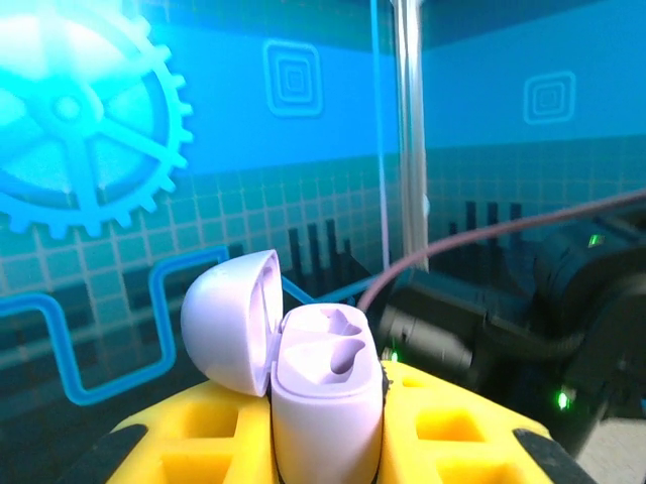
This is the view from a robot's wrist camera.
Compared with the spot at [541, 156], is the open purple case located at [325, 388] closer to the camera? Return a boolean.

true

